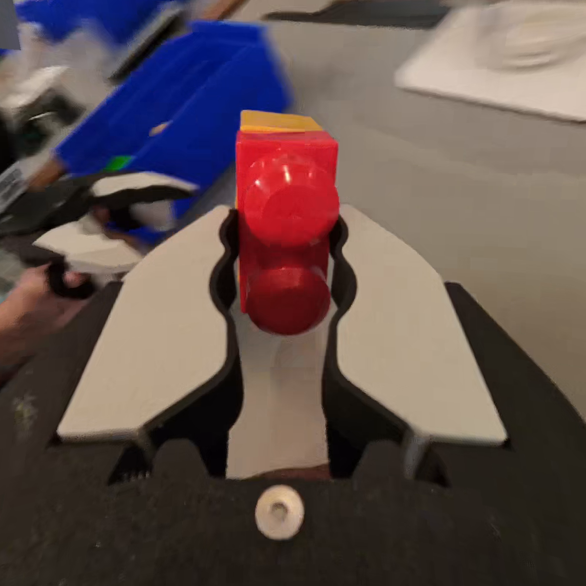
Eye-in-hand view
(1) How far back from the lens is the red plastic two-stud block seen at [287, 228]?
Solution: about 10.7 centimetres
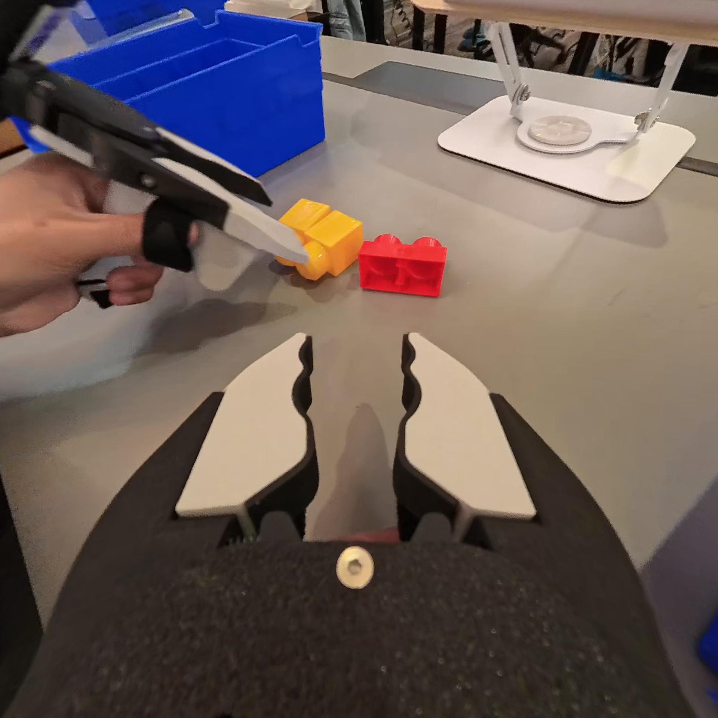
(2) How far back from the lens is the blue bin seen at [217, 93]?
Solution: about 28.0 centimetres
